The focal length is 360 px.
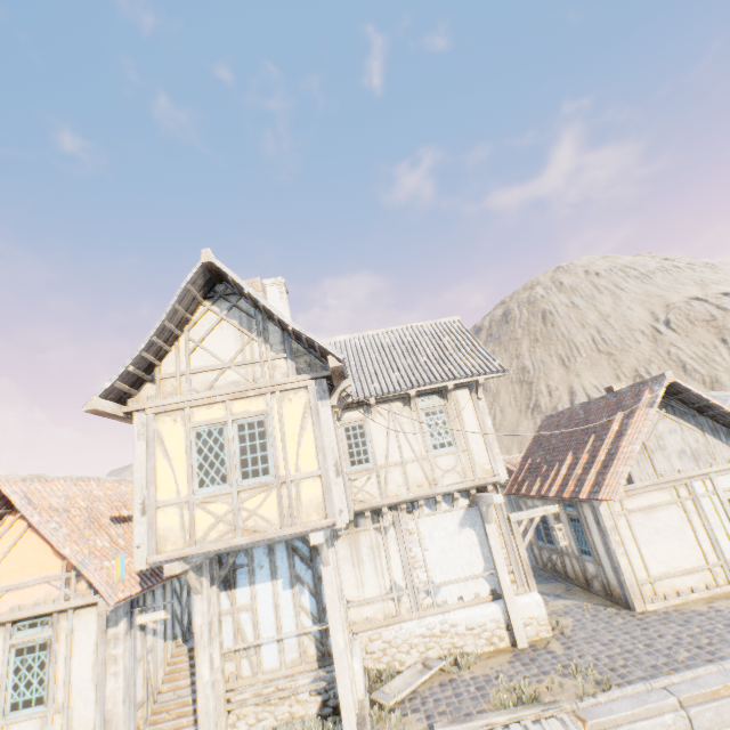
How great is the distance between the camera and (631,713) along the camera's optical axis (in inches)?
247

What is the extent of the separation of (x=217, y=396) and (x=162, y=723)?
7.58 meters

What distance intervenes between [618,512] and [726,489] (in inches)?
135

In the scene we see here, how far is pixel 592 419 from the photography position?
1358 cm

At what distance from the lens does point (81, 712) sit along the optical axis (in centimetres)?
769

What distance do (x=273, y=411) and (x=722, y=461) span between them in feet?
43.8

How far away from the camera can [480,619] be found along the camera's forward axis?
9.68m

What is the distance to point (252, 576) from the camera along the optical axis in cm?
868

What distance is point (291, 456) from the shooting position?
7531 millimetres

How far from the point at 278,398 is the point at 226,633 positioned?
559cm

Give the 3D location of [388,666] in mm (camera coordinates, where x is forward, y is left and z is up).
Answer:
(9156, -587, -7568)

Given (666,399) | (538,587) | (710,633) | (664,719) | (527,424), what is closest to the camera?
(664,719)

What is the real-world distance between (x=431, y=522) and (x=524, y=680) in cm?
386

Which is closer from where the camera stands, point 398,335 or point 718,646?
point 718,646

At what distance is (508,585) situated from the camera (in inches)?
382

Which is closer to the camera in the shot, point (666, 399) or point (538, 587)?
point (666, 399)

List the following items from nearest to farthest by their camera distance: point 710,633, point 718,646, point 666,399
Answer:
point 718,646
point 710,633
point 666,399

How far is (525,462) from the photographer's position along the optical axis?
16922mm

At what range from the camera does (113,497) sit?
10945 mm

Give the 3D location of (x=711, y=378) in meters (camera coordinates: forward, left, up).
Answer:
(44.62, -42.32, -1.60)

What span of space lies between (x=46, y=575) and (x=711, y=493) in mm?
17736

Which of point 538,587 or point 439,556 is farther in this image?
point 538,587

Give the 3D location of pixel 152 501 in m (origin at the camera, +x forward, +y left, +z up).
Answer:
(7.17, 4.18, -2.68)
